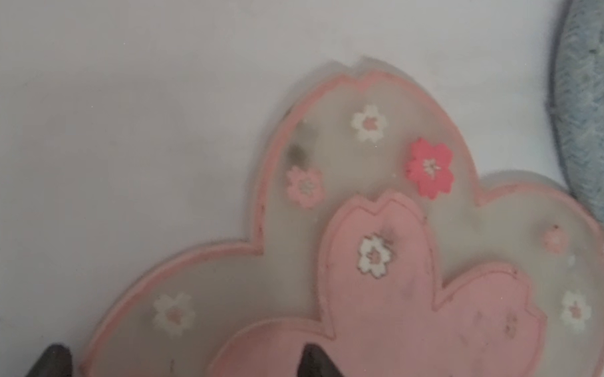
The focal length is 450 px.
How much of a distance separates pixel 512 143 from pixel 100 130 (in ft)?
0.378

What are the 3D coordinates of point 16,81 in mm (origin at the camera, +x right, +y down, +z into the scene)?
(-60, -21, 82)

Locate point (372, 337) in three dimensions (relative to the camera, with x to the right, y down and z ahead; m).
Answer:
(0.016, 0.035, 0.131)

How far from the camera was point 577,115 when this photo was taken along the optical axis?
0.509 feet

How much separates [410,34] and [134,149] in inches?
3.10

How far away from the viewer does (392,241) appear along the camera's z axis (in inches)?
5.16

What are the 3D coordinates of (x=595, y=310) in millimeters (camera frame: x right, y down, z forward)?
(83, 32, 166)

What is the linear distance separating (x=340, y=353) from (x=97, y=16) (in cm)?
9.8

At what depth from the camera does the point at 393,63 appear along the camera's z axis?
0.125m

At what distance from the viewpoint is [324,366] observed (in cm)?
9.5

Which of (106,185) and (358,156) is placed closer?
(106,185)

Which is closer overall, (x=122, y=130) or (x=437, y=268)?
(x=122, y=130)

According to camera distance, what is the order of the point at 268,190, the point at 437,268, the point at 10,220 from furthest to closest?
the point at 437,268 → the point at 268,190 → the point at 10,220

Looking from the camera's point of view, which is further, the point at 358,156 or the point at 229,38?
the point at 358,156

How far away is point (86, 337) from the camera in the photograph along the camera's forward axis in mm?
96

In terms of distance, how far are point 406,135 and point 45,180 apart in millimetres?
92

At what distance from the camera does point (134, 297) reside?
10.0cm

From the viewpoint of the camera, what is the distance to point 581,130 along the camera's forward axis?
0.513ft

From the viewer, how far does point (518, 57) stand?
0.474ft

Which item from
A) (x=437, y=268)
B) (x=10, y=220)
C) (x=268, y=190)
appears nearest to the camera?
(x=10, y=220)

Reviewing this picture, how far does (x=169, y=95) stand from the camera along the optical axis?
3.86 inches

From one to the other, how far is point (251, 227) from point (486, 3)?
0.089 metres
